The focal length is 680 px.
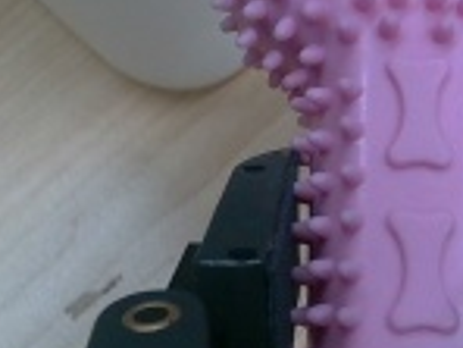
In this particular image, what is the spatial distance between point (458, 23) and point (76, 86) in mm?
184

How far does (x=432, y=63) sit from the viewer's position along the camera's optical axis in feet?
0.280

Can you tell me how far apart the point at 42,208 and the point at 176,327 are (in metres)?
0.175

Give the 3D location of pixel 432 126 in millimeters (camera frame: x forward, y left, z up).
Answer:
(83, -25, 6)

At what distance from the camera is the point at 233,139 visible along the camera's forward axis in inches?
9.45

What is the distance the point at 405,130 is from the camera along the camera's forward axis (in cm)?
8.3

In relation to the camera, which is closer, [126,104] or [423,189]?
[423,189]

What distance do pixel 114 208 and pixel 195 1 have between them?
0.262 feet

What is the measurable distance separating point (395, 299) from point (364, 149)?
0.019m

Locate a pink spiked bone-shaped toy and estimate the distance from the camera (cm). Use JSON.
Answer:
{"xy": [411, 26], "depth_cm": 8.7}

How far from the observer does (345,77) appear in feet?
0.283

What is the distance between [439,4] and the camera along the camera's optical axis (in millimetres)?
87

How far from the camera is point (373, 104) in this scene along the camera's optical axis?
85 mm

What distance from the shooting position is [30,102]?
250mm

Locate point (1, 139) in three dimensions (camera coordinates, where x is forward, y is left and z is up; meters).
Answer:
(0.246, 0.077, 0.012)

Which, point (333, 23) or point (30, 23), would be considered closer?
point (333, 23)

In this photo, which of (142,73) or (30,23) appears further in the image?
(30,23)

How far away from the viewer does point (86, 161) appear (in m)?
0.241
